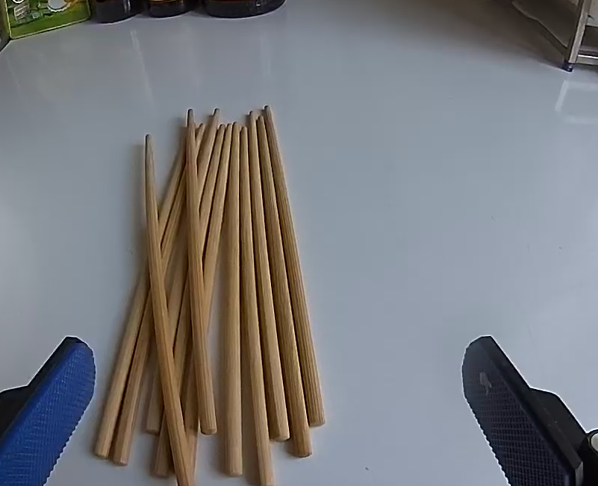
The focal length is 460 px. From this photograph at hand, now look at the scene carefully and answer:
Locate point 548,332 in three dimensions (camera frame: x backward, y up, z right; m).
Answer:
(-0.213, -0.048, 0.131)

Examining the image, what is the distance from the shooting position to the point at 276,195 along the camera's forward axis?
27.4 centimetres

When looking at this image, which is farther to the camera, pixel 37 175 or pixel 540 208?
pixel 37 175

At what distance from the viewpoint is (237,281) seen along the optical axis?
23.3 centimetres

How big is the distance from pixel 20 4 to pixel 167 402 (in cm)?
57.6

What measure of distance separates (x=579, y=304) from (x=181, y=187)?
24.9 cm

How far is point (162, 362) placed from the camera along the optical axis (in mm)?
196

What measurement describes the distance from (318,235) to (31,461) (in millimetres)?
203

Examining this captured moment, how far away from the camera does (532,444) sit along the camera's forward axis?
74 millimetres

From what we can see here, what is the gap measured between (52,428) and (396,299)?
180mm

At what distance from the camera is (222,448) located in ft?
0.592

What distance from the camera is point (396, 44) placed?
0.421 metres

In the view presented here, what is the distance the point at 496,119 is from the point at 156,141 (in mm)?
265

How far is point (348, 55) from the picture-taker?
0.402 m

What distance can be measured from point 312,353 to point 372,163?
0.473ft

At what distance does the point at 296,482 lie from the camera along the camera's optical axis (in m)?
0.171

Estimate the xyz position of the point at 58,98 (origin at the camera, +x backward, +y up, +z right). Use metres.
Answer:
(-0.373, 0.134, -0.225)

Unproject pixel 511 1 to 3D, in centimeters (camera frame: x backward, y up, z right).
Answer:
(-47.8, 30.1, 27.2)

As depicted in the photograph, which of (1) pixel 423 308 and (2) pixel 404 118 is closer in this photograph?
(1) pixel 423 308

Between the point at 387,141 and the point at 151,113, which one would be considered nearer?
the point at 387,141

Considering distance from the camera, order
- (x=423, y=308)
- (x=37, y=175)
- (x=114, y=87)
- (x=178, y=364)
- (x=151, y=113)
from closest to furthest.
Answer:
(x=178, y=364) → (x=423, y=308) → (x=37, y=175) → (x=151, y=113) → (x=114, y=87)

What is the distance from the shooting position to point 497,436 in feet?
0.291

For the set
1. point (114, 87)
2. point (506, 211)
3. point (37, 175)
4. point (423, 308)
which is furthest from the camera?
point (114, 87)
